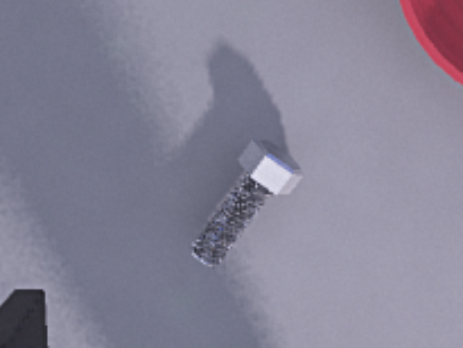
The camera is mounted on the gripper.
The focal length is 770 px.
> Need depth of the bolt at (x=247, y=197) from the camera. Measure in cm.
26.2 cm
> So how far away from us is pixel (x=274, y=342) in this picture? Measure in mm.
294 mm
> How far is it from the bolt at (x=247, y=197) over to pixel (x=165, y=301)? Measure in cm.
5.8 cm
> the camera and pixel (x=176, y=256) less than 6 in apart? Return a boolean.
false
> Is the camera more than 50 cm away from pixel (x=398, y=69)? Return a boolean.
false
